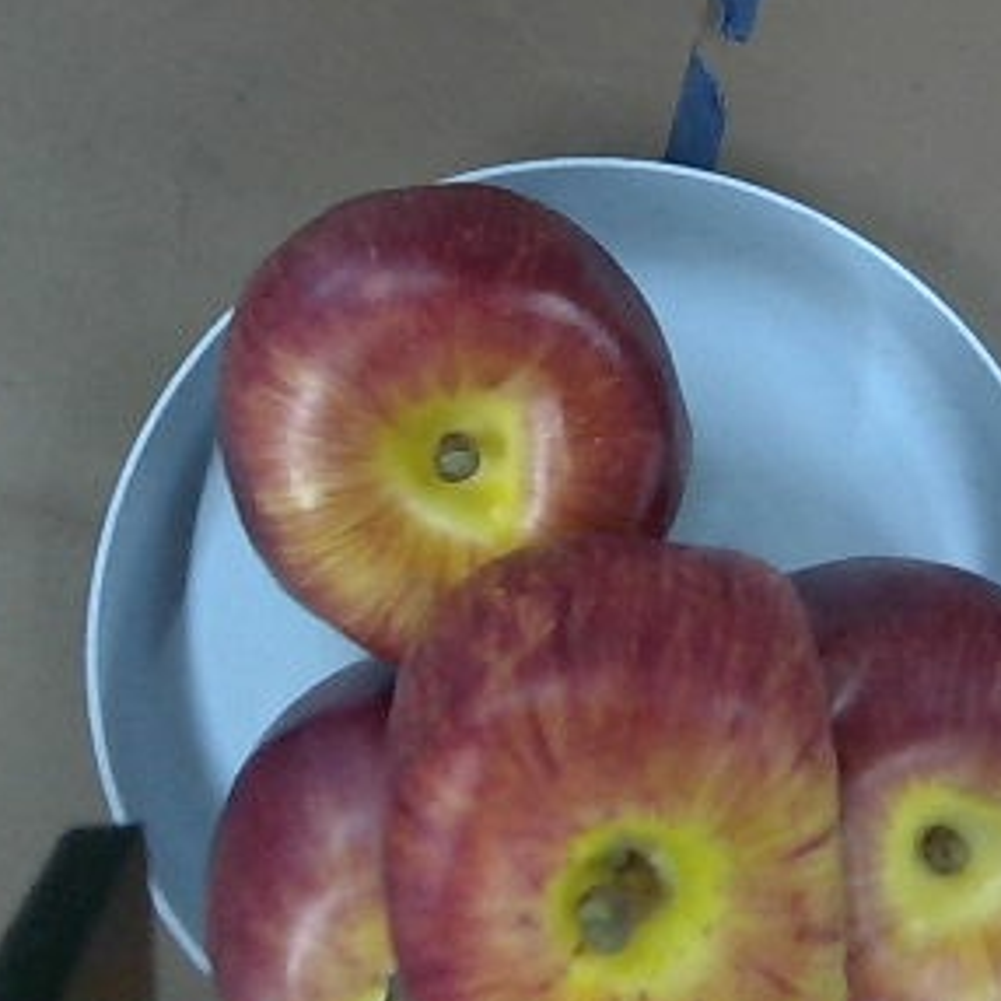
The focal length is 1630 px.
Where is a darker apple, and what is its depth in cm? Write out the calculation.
Location: (453, 393)
Edge pixels: (237, 494), (641, 300)
Apparent size = √((641 - 237)² + (494 - 300)²) = 448 px
Actual size ≈ 6.9 cm
Depth = focal length · actual size / apparent size = 1630 · 6.9 / 448 = 25.1 cm
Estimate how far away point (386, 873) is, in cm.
19.7
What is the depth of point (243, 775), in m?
0.276
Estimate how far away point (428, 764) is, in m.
0.193
